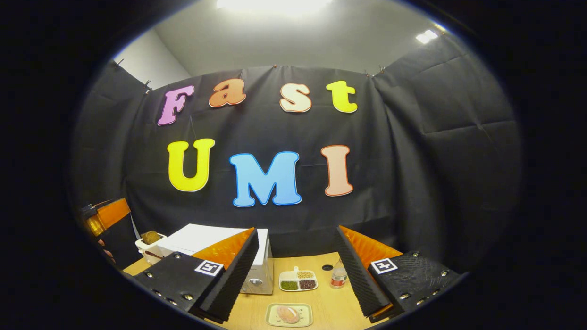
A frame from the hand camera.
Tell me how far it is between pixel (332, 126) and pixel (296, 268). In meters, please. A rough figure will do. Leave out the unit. 0.85
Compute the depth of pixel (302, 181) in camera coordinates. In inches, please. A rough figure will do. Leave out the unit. 29
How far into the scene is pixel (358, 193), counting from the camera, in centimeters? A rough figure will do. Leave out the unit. 75
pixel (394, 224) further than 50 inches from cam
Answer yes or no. no
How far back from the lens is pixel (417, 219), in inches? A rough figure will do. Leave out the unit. 21
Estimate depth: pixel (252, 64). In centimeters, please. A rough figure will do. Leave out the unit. 92
